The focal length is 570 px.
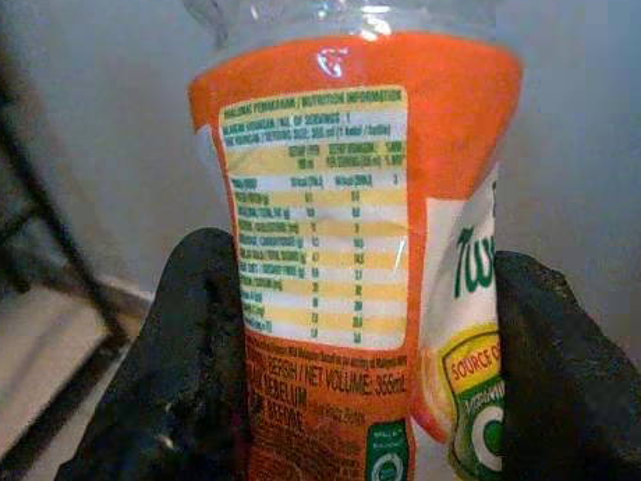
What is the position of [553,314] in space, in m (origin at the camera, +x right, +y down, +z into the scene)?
(0.029, 0.009, 0.071)

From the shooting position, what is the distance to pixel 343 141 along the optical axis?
6.2 cm

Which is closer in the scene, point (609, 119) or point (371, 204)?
point (371, 204)

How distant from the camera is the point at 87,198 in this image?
2.668ft

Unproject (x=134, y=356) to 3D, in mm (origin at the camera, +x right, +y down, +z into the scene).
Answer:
(-22, 13, 66)

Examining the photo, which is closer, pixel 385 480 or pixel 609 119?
pixel 385 480

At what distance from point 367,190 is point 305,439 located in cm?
3.1

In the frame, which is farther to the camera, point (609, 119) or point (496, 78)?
point (609, 119)

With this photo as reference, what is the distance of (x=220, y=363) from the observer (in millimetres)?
64

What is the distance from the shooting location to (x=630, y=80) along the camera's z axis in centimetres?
34.6

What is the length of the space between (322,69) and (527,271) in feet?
0.15

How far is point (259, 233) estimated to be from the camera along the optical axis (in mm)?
67

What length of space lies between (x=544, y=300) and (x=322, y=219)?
32 millimetres

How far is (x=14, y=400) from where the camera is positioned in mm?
895

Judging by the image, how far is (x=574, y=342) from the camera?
2.64 inches

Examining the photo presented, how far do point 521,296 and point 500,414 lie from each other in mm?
15

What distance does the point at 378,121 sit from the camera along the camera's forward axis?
0.201ft

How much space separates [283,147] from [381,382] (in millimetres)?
29

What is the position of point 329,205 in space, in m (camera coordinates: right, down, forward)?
(0.001, -0.004, 0.064)

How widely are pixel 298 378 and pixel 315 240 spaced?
0.02m

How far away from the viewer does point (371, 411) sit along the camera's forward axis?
6.7 cm
